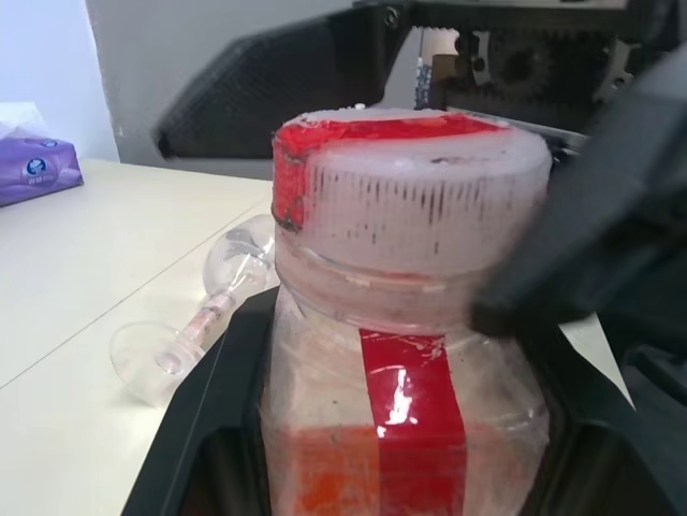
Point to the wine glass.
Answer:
[200,323]

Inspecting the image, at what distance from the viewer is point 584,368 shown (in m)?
0.069

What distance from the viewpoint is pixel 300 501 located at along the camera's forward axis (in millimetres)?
62

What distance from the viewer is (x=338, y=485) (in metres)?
0.060

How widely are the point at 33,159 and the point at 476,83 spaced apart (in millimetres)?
611

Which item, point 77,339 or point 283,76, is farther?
point 77,339

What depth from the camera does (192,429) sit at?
0.059 metres

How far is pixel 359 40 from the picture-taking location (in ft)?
0.341

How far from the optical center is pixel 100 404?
0.250 meters

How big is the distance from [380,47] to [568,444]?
0.098 metres

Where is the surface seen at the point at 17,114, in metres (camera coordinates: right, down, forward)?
(-0.430, -0.192, 0.552)

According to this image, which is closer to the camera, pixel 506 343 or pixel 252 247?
pixel 506 343

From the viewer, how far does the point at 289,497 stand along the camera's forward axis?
6.2 cm

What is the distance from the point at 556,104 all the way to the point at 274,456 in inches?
4.04

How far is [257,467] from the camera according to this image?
6.1 centimetres

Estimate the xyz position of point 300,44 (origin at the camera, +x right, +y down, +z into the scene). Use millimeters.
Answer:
(-9, -47, 91)

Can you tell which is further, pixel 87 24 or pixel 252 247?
pixel 87 24

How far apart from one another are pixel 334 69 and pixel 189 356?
185 millimetres
